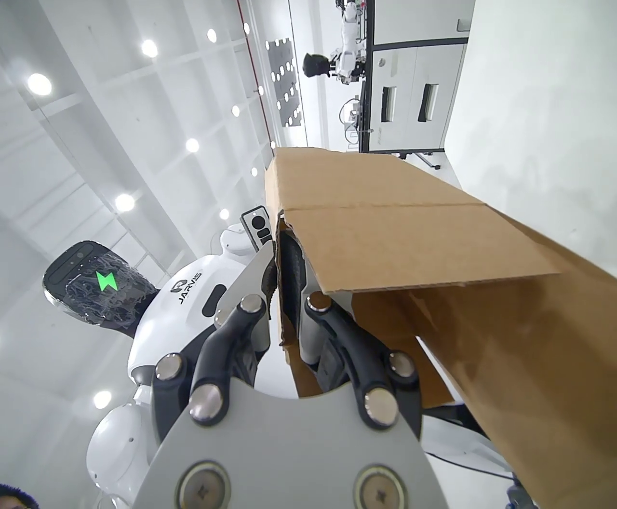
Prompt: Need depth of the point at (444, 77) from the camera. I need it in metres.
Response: It's about 0.682 m away.

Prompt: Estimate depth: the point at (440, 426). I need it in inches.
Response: The point at (440, 426) sits about 14.0 in away.

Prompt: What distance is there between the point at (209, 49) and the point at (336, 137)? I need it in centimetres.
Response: Approximately 340.0 cm.

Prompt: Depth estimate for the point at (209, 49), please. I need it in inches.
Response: Estimated at 182.2 in.

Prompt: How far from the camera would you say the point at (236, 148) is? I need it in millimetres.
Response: 5463 mm or so.

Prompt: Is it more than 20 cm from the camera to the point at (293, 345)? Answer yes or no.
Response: no

